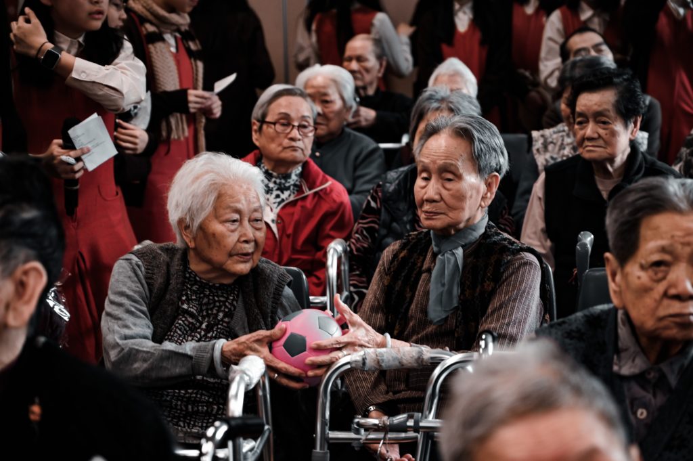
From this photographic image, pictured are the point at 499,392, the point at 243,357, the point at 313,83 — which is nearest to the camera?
the point at 499,392

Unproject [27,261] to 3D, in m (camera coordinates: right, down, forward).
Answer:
(-0.55, 0.05, 1.62)

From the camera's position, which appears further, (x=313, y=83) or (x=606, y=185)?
(x=313, y=83)

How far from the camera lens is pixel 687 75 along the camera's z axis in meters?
5.51

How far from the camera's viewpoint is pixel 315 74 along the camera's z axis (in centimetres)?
486

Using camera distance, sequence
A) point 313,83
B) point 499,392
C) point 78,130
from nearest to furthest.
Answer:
1. point 499,392
2. point 78,130
3. point 313,83

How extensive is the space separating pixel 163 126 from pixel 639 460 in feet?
10.8

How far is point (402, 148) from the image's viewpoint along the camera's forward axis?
15.9ft

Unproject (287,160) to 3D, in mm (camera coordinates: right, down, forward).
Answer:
(-250, -297, 3941)

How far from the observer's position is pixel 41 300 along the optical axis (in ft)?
5.46

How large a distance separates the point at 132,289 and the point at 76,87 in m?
1.11

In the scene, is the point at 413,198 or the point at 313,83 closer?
the point at 413,198

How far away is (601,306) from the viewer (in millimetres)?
2021

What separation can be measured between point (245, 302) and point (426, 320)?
21.1 inches

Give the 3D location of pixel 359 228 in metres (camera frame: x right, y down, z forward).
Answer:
(0.05, -0.01, 3.71)

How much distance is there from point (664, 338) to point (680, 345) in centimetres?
5

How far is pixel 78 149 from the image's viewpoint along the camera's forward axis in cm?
338

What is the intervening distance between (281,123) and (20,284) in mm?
2432

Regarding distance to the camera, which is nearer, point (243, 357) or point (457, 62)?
point (243, 357)

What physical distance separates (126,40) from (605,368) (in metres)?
2.56

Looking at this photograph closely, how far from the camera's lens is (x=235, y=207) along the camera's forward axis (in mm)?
2744

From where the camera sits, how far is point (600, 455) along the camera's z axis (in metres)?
1.11

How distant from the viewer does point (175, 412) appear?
8.43 feet
